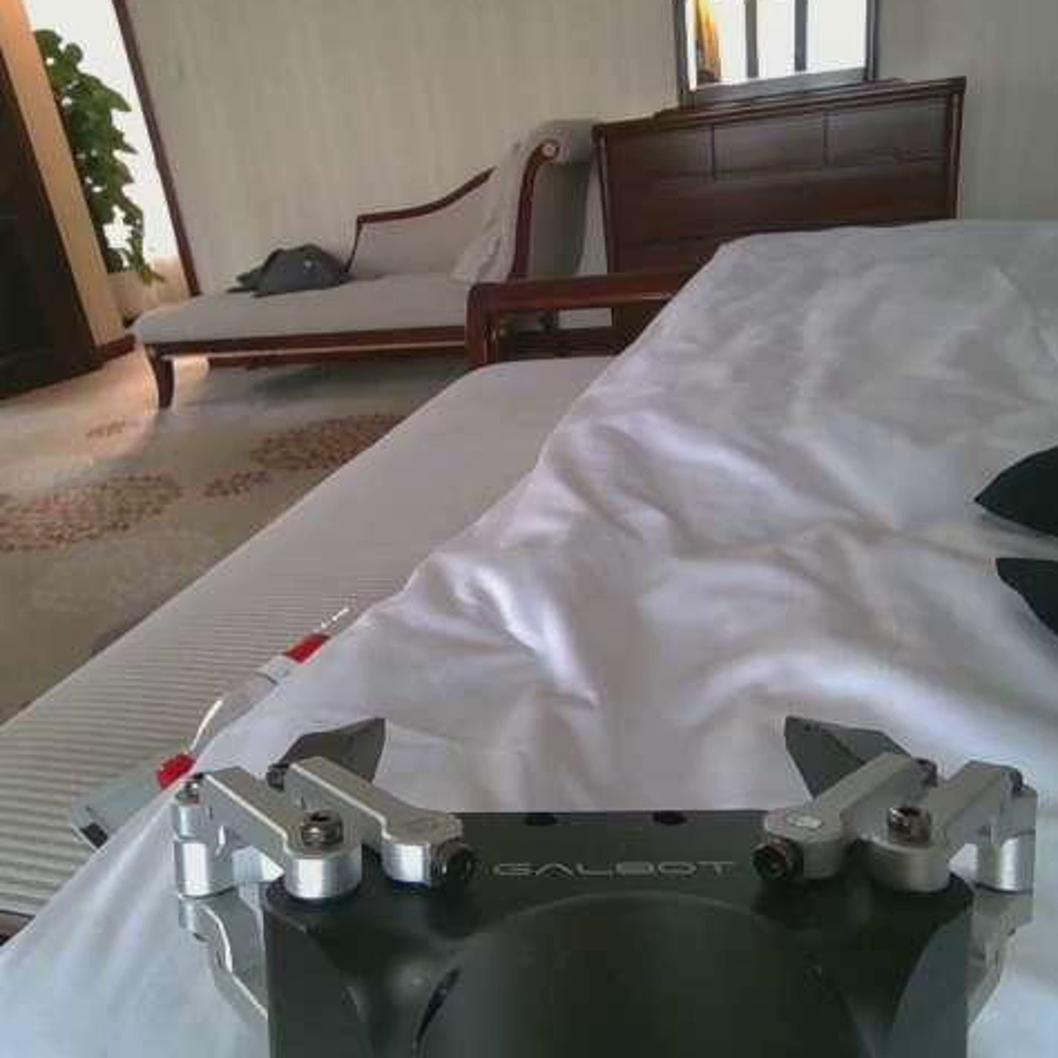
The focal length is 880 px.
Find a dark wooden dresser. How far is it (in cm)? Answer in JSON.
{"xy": [697, 177], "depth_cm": 294.9}
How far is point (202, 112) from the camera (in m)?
3.825
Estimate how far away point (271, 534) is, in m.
1.056
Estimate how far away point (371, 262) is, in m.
3.792
